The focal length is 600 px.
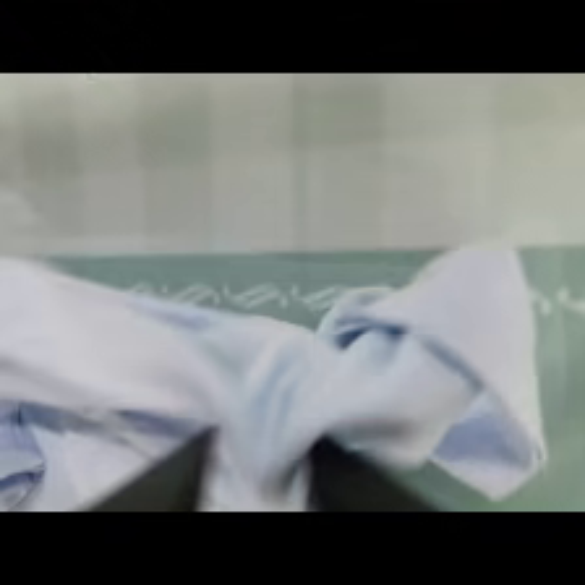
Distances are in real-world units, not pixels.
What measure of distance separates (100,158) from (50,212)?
1.92 inches

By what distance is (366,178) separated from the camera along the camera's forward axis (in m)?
0.246

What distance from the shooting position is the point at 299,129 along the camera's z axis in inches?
10.08

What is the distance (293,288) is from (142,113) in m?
0.116

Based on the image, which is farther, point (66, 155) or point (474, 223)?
point (66, 155)

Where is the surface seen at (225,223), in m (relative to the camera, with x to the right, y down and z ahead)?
(-0.013, -0.048, 0.282)

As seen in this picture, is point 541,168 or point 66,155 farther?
point 66,155

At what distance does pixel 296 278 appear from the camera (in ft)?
0.877

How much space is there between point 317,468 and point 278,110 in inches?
6.37

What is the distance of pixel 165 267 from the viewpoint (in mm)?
294

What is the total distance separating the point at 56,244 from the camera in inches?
13.11

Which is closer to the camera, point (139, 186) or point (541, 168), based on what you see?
point (541, 168)

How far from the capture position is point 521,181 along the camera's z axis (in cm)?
21.8

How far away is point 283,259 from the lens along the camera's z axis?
269 millimetres

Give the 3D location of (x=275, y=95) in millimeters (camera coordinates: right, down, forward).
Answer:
(9, -99, 259)

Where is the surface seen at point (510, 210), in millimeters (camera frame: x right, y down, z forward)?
(95, -42, 222)

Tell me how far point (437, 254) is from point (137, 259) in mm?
146

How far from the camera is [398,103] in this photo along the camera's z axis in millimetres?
234

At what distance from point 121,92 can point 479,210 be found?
0.591ft

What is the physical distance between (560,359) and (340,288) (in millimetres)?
89

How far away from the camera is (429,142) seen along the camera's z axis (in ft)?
0.759
